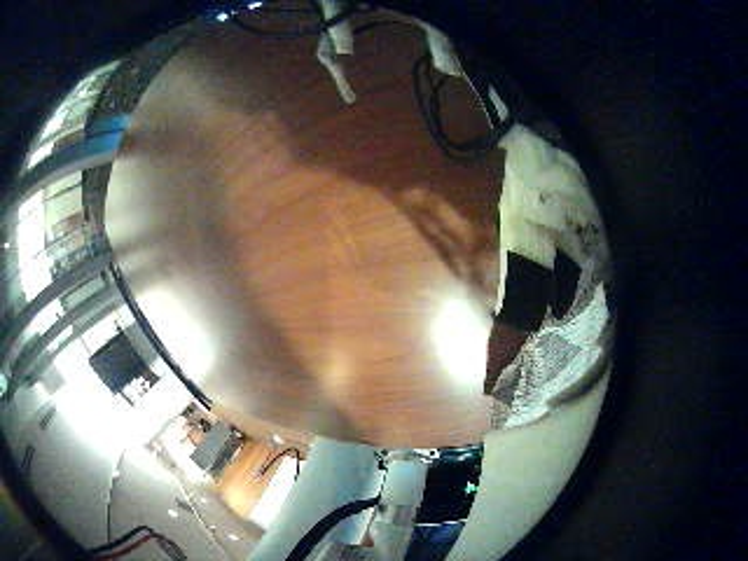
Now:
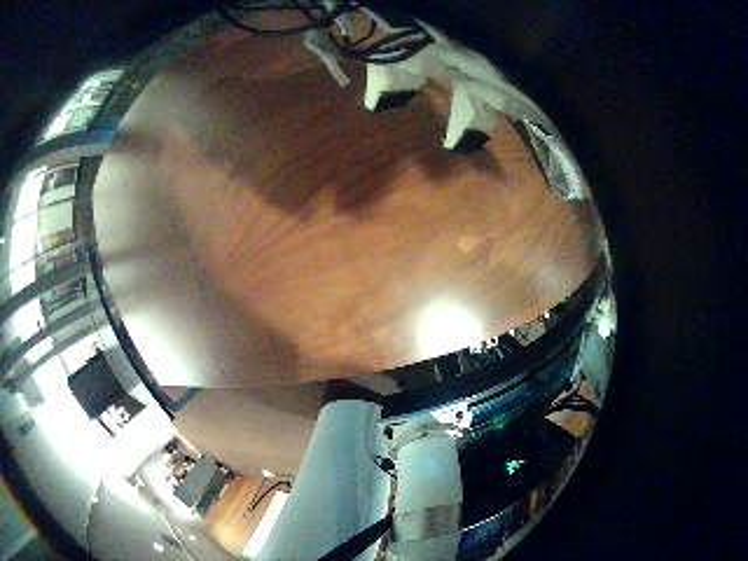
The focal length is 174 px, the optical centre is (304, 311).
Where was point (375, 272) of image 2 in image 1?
[390, 425]
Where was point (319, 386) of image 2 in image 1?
hidden
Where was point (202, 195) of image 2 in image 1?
[275, 355]
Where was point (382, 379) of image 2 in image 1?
hidden
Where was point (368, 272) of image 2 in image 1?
[387, 424]
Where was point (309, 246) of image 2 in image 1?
[358, 410]
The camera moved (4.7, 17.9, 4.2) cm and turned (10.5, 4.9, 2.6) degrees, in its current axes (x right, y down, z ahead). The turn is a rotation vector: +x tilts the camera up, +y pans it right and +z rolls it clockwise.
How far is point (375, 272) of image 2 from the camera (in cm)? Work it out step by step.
Same point in image 1: (390, 425)
Lens distortion: too large to triangulate
Estimated depth ≈ 10.4 cm
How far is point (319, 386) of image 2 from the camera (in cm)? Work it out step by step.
Same point in image 1: hidden, so can't triangulate
Estimated depth ≈ 117.4 cm
